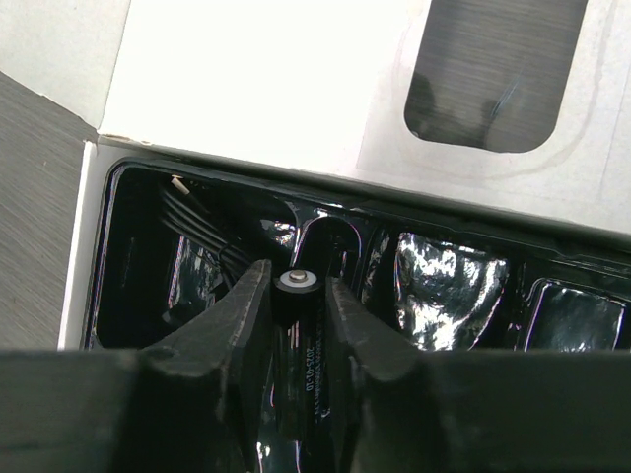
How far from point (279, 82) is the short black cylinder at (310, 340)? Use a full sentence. The actual distance between the short black cylinder at (310, 340) and point (279, 82) is close to 0.096 metres.
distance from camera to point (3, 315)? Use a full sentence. The photo places point (3, 315) at a depth of 0.339 metres.
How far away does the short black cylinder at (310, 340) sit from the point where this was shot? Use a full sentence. The range from the camera to the short black cylinder at (310, 340) is 0.139 metres.
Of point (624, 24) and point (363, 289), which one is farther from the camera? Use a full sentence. Comparing how far point (363, 289) and point (624, 24) are from the camera, the farther is point (363, 289).
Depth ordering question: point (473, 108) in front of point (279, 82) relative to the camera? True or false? true
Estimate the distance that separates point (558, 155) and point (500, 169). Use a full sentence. The real-world distance between point (558, 155) and point (500, 169) is approximately 0.016 metres.
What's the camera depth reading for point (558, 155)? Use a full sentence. Point (558, 155) sits 0.125 metres from the camera.
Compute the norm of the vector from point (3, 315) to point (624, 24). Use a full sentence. A string stretched from point (3, 315) to point (624, 24) would measure 0.423 metres.
